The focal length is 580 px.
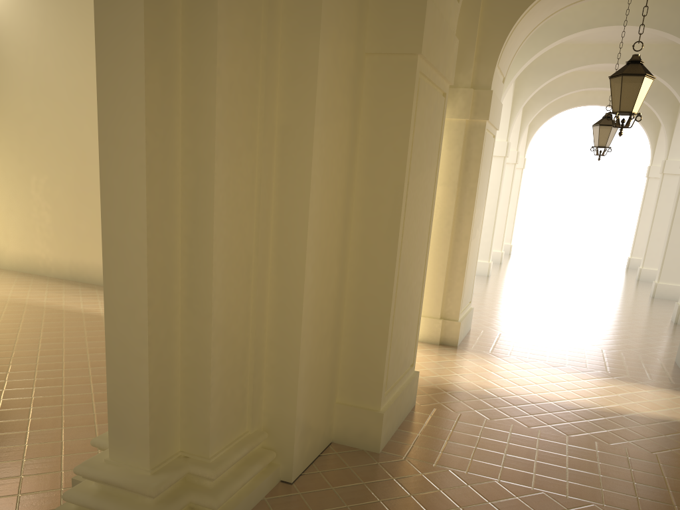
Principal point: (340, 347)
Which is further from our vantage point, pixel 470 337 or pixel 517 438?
pixel 470 337

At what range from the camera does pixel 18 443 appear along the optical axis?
17.4 feet

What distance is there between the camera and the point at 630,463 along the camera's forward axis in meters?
5.94

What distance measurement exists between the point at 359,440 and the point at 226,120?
3238 millimetres

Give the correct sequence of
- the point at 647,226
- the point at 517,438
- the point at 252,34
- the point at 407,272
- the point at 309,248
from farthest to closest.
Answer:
the point at 647,226 > the point at 517,438 > the point at 407,272 > the point at 309,248 > the point at 252,34

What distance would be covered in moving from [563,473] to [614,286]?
14.5 metres

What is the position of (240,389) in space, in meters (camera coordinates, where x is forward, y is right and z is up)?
(4.55, -0.78, -0.33)

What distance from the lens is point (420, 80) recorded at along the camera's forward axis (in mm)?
4964

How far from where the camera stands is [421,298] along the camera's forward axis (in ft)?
21.5

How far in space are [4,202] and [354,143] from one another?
35.2 ft

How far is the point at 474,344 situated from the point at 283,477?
5.86m

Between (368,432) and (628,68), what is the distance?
509 centimetres

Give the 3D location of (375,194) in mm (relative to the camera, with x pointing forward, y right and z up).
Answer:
(5159, 315, 1356)

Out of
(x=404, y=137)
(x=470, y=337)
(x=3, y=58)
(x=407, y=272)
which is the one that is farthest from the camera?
(x=3, y=58)

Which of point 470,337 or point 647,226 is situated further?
point 647,226

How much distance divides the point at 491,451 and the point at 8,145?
11.8m

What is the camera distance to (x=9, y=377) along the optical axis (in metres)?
6.84

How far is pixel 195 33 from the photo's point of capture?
354 cm

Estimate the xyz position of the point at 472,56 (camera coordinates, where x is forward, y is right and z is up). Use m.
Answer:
(8.61, 1.96, 4.32)

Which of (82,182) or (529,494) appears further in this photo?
(82,182)

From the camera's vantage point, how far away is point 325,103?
14.1ft

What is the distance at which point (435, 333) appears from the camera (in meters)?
9.76

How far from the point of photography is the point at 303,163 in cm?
429
